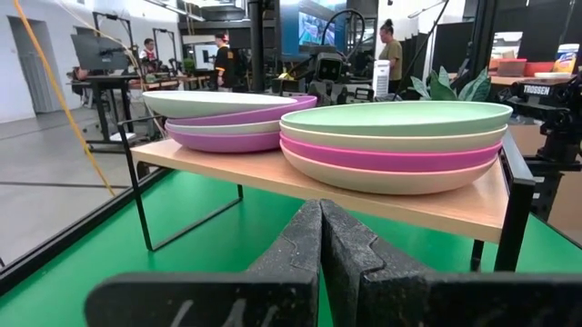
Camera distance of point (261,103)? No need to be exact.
Approximately 12 in.
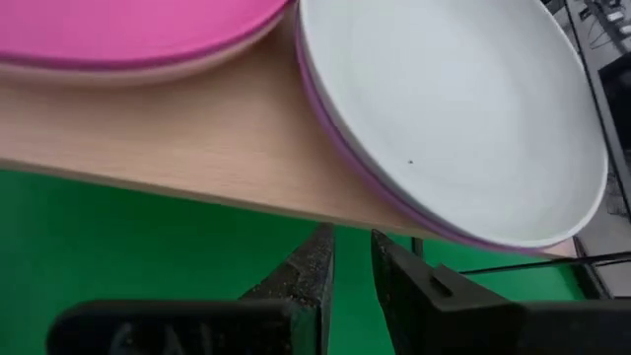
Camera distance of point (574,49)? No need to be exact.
Approximately 8 in.
